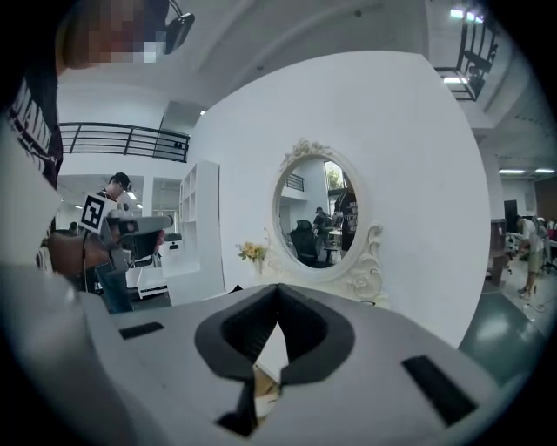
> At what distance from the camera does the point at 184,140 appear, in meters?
I'd say 3.129 meters.
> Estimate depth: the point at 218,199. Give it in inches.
The depth is 53.4 inches.
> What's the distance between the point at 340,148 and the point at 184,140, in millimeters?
Somewhere around 4630 millimeters.
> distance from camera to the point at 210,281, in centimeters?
Close to 122.9 centimeters.
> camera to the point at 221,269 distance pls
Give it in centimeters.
I'd estimate 133.6 centimeters.
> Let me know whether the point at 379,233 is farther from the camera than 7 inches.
yes
